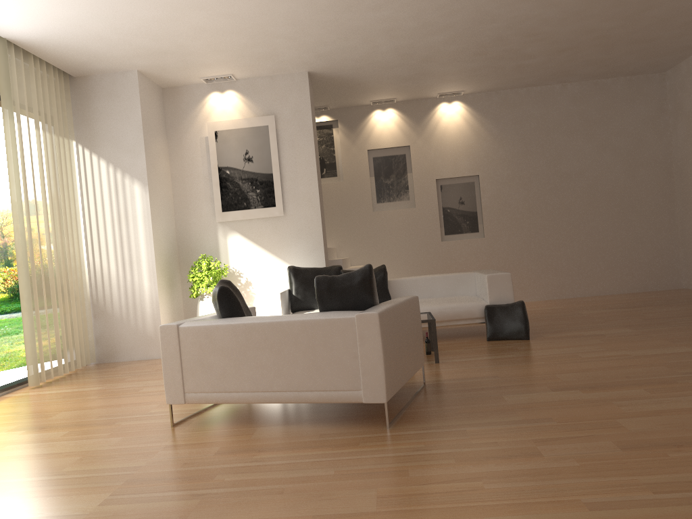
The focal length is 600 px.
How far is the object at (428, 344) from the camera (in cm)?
630.7
